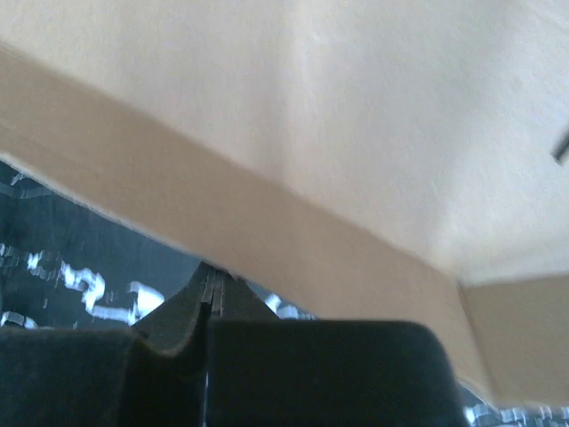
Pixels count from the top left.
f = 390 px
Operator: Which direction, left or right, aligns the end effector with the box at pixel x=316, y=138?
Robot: right
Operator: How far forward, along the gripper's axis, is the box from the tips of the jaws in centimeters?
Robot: 3.7 cm
